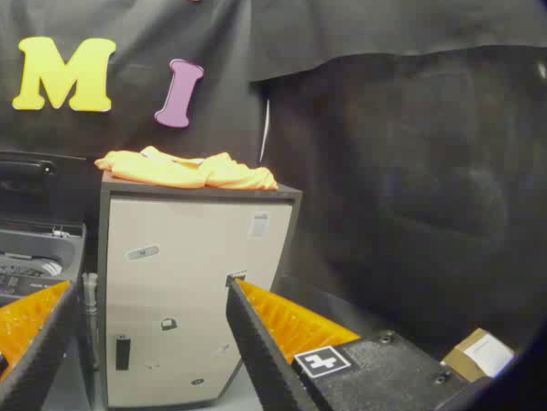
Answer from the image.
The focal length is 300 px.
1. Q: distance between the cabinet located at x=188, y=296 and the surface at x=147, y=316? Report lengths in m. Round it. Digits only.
0.10
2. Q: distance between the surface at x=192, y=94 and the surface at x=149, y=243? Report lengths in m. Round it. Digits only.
0.79
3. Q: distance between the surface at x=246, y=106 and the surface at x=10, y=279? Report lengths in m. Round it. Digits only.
1.08
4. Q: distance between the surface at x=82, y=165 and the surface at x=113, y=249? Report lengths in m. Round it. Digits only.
0.63
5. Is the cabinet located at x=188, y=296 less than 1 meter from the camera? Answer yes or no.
Yes
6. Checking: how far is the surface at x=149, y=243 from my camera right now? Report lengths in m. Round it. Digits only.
0.49
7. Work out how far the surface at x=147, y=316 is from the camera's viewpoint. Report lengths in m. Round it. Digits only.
0.54
